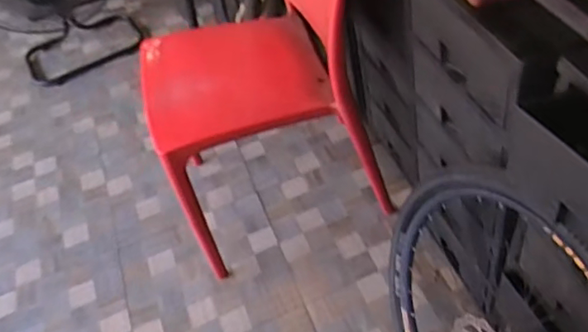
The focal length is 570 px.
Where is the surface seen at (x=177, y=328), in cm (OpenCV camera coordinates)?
(-27.3, 38.9, 143.3)

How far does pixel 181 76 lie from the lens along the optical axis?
1506 millimetres

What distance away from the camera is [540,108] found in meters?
0.758

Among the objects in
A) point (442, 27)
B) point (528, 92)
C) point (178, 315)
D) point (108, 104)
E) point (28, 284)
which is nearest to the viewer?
point (528, 92)

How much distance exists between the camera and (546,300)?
91.4 centimetres

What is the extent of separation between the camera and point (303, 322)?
1.349 meters

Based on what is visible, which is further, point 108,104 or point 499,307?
point 108,104

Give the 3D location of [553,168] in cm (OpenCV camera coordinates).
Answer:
(32.2, 0.3, 66.7)

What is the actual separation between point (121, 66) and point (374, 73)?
1145 millimetres

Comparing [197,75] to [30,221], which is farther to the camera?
[30,221]

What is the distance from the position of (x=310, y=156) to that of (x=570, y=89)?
1.072 metres

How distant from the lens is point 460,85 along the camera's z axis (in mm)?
930

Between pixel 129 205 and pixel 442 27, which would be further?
pixel 129 205

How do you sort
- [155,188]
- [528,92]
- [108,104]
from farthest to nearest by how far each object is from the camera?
[108,104] > [155,188] > [528,92]

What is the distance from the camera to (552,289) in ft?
2.945

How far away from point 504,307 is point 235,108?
2.940 feet

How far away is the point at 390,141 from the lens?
1626mm

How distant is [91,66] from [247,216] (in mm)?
1050

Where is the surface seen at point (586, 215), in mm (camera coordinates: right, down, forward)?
(352, 60, 645)

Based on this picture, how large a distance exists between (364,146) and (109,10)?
162.1cm

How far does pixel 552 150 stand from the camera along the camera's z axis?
0.657 metres

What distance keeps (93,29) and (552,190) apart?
216.5 centimetres

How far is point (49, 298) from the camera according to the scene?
1564 mm
